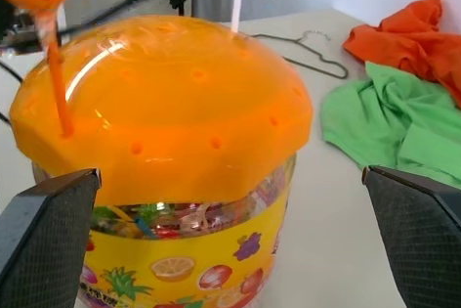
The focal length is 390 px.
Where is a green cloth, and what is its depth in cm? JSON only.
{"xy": [396, 120], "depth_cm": 52.5}
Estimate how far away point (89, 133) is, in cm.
15.0
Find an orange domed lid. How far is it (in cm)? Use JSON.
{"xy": [188, 110], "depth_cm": 15.4}
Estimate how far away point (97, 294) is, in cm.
20.9
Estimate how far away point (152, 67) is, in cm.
16.6
